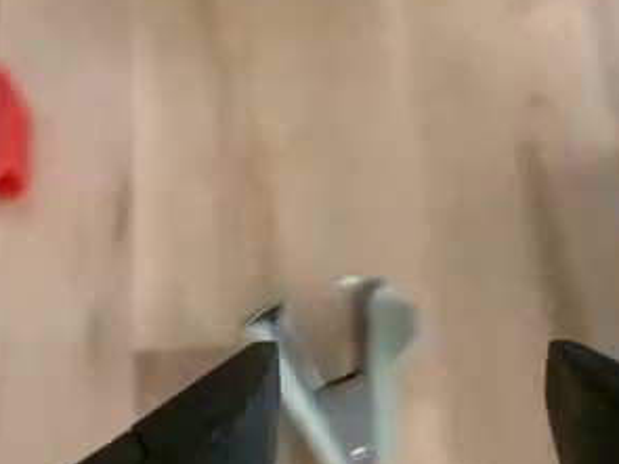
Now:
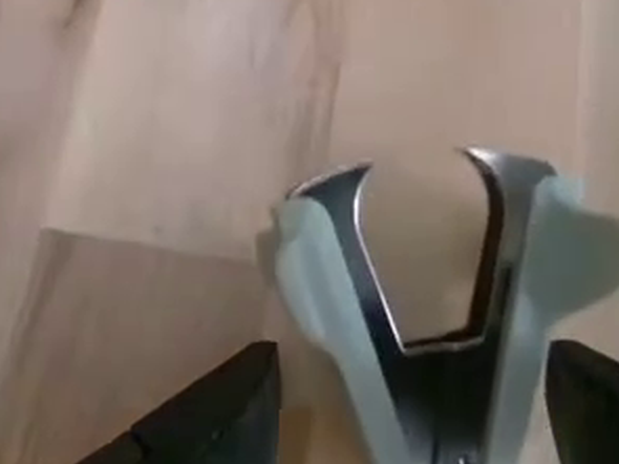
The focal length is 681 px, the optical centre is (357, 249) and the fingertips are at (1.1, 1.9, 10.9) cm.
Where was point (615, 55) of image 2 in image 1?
[425, 176]
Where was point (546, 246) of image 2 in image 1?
[387, 317]
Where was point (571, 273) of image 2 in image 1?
[394, 334]
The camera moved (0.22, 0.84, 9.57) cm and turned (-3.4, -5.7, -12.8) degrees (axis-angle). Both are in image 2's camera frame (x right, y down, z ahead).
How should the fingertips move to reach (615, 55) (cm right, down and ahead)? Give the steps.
Same point in image 1: (425, 176)
Lens distortion: small
With the camera's turn undone = (425, 176) rotated by (3.4, 5.7, 12.8) degrees = (514, 159)
Shift in y = 159 − 55 = 104 px
Pixels from centre = 159 − 249 = -90 px
Depth = (focal length × move down − pixels from centre × move ahead) / shift = (681 × 0.84 − (-90) × 9.57) / 104 = (572.04 − (-861.3)) / 104 = 1433.34 / 104 = 13.8 cm
Right of the camera = (x − centre x) × depth / focal length = (615 − 357) × 13.8 / 681 = 5.2 cm
Down from the camera = (y − centre y) × depth / focal length = (55 − 249) × 13.8 / 681 = -3.9 cm
Offset = (right, down, depth) − fingertips = (5.2, -3.9, 13.8) − (1.1, 1.9, 10.9) = (4.1, -5.8, 2.9) cm
Between the fingers? no
